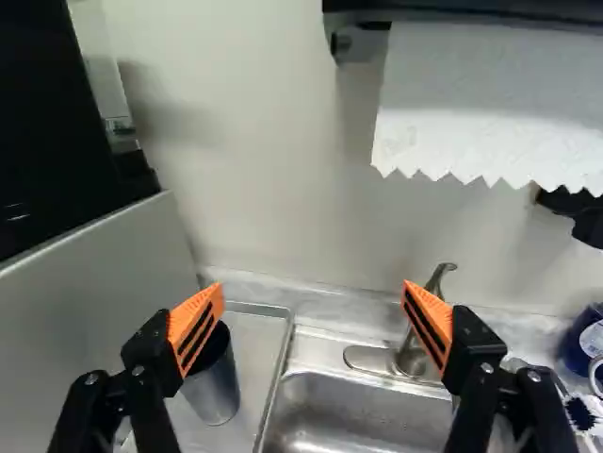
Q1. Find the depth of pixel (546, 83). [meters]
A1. That's 0.165 meters.

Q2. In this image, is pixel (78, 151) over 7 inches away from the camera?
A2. yes

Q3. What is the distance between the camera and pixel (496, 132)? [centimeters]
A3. About 18.1 centimeters.

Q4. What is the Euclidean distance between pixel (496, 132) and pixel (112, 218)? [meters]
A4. Around 0.448 meters.

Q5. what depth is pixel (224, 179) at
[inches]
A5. 18.0 inches from the camera.

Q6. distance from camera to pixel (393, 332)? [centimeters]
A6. Depth: 52.9 centimeters.

